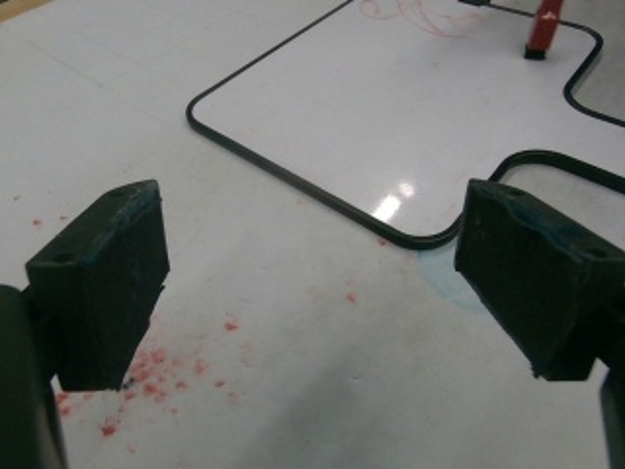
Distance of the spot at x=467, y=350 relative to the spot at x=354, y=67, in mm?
177 mm.
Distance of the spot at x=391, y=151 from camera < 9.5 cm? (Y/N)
N.
